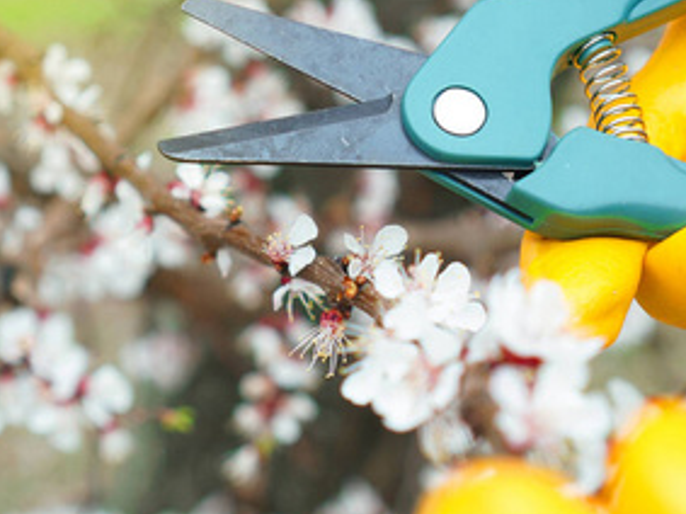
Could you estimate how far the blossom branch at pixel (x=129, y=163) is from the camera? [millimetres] 312 millimeters.
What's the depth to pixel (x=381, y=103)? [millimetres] 279 millimeters.
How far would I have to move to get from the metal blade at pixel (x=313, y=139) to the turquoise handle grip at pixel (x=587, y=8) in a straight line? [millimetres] 67 millimeters.
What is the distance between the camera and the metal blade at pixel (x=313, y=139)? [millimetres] 272 millimeters.
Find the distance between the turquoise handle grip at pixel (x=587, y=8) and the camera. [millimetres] 287 millimeters.
